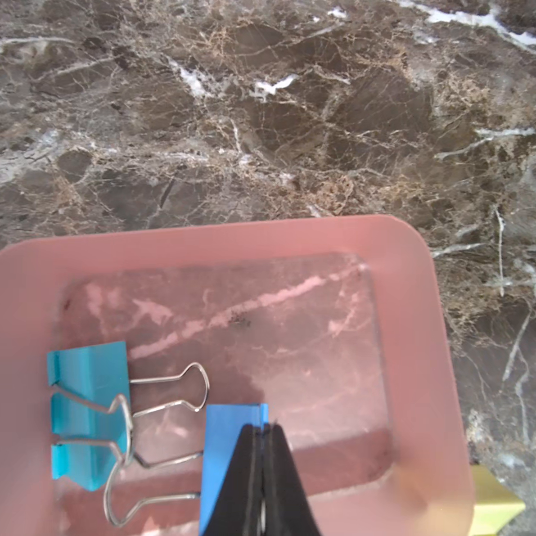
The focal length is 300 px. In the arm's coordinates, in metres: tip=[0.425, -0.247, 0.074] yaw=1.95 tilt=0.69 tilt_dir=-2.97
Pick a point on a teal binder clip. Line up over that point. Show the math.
Teal binder clip: at (89, 381)
Going straight down, the gripper lands at: (242, 401)
Gap right in the picture ≈ -0.065 m
Gap up in the picture ≈ 0.013 m
Picture right, in the arm's axes = (cos(yaw), sin(yaw)) = (cos(1.95), sin(1.95)) = (-0.370, 0.929)
Picture up, in the arm's axes = (-sin(yaw), cos(yaw)) = (-0.929, -0.370)
Move = gap right × picture right + gap up × picture up = -0.065 × (-0.370, 0.929) + 0.013 × (-0.929, -0.370) = (0.012, -0.065) m
New position = tip + move = (0.425, -0.247) + (0.012, -0.065) = (0.437, -0.312) m
Distance to move = √(0.012² + (-0.065)²) = 0.066 m
Lined up already (within 0.02 m)? 0.066 ≥ 0.02, so no
